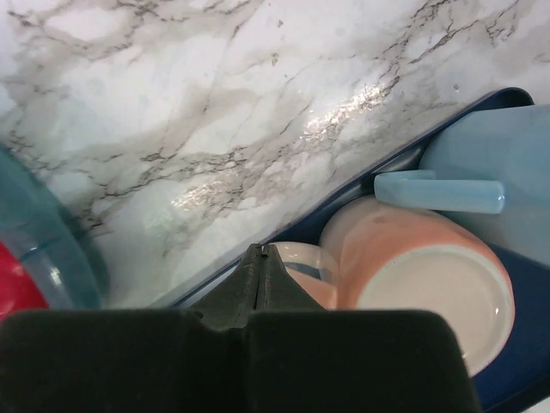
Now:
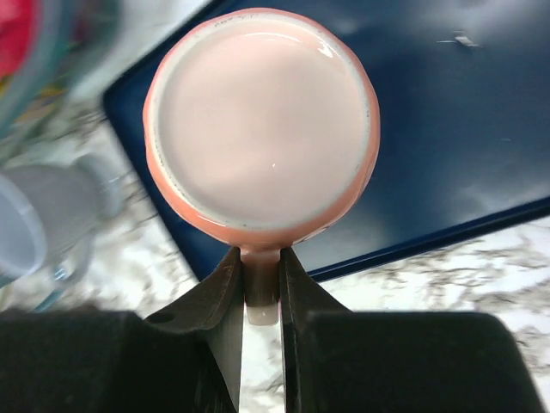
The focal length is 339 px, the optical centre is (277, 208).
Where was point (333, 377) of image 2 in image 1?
on the gripper
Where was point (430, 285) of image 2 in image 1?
out of view
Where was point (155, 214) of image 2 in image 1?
out of view
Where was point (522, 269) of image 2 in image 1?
out of view
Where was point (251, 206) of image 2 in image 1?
out of view
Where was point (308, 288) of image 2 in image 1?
on the gripper
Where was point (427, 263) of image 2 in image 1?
out of view
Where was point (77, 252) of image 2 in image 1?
out of view
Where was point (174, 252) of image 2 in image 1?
out of view
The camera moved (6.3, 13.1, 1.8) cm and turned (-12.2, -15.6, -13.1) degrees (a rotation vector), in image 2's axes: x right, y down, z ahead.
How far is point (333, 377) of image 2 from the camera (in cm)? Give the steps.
Match in image 1: it moves with the camera, so can't triangulate
Depth by eye ≈ 3.0 cm
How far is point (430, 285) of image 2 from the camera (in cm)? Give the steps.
Match in image 1: out of view, so can't triangulate
Depth by eye ≈ 25.4 cm
